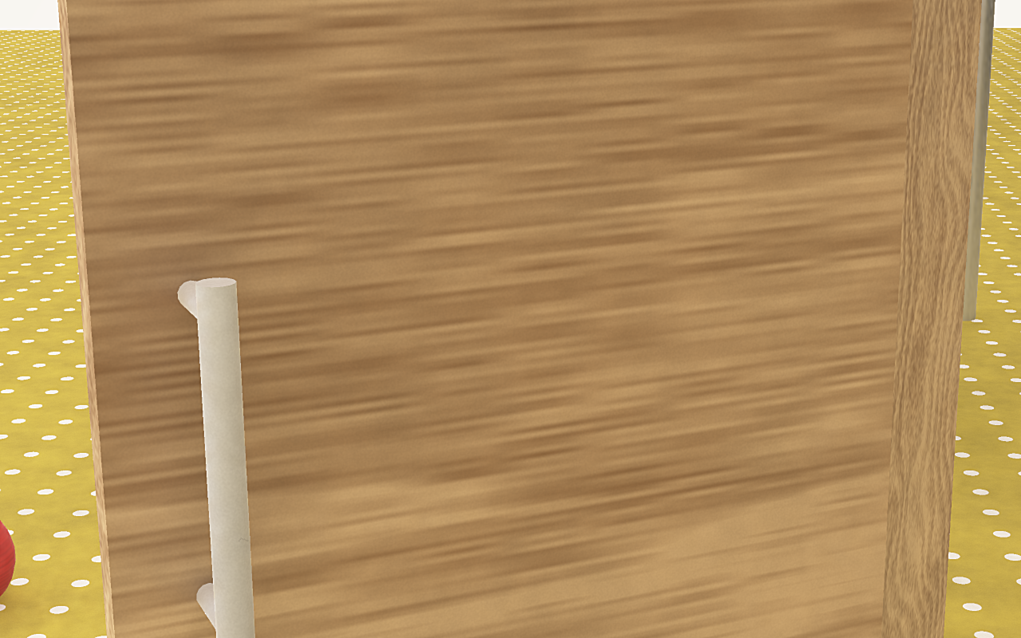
the spot at pixel x=872, y=344 depth from viewpoint = 0.60 m
larger camera distance the spot at pixel x=963, y=422 or the spot at pixel x=29, y=521 = the spot at pixel x=963, y=422
lens-to-spot at pixel x=890, y=98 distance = 0.58 m
the spot at pixel x=10, y=515 observed depth = 1.41 m
estimated depth of the spot at pixel x=991, y=353 = 1.83 m
depth of the spot at pixel x=715, y=194 = 0.56 m
